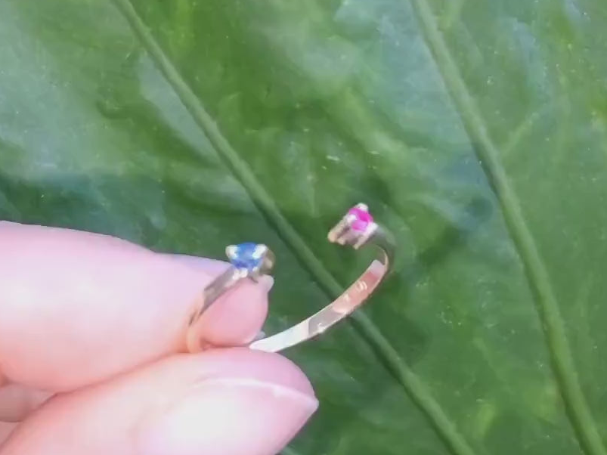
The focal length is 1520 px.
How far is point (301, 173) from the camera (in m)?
0.14
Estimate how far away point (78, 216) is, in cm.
14.2
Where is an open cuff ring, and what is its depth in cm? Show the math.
Position in the image: (264, 262)
Endpoints: (189, 324), (392, 246)
Apparent size = √((392 − 189)² + (324 − 246)²) = 217 px
Real size ≈ 1.8 cm
Distance from the camera = focal length × real size / apparent size = 1520 × 1.8 / 217 = 12.6 cm
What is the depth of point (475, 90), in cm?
13.3
